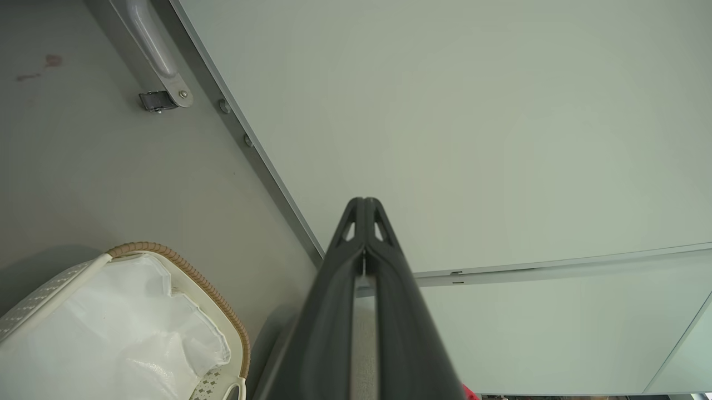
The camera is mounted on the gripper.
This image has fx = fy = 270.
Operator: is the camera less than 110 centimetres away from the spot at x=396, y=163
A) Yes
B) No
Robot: A)
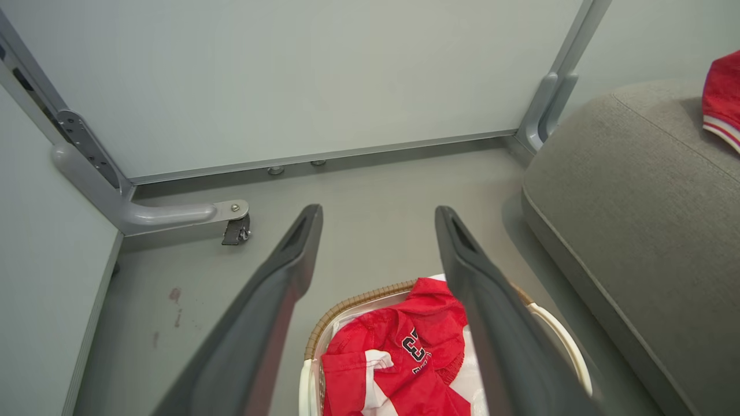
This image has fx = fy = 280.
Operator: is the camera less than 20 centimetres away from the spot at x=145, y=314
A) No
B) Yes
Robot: A)
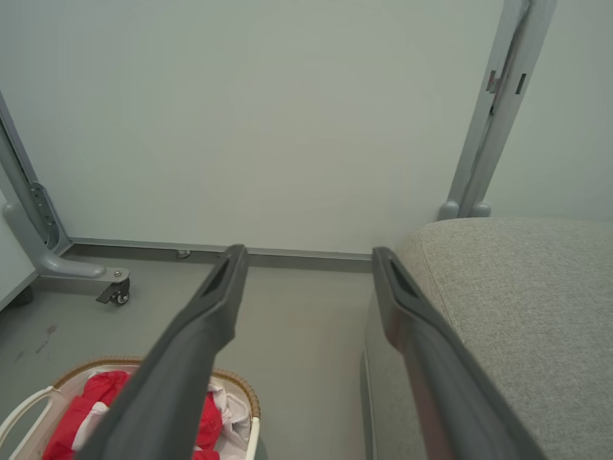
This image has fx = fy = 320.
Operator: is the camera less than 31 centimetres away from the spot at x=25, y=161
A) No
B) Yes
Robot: A)
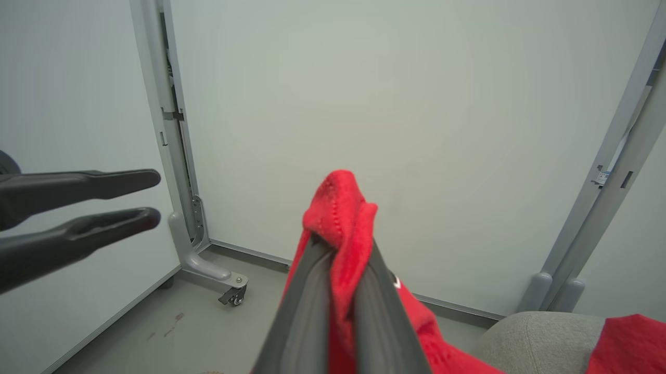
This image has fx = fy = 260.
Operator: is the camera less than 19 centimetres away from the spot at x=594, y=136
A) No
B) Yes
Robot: A)
